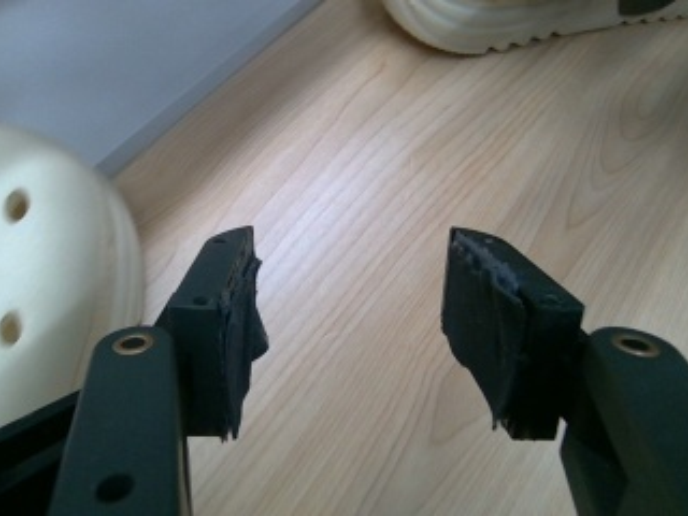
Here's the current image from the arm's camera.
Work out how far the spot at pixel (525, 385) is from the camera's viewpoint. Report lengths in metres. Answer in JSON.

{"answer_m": 0.078}

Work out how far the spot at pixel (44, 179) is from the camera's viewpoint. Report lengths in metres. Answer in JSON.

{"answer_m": 0.131}

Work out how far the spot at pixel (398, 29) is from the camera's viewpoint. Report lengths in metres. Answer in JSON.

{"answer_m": 0.275}

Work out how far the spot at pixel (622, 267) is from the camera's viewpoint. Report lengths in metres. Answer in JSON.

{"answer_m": 0.236}

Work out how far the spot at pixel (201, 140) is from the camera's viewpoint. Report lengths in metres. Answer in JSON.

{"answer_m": 0.219}

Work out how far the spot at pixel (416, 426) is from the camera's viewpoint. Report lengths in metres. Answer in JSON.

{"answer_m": 0.185}

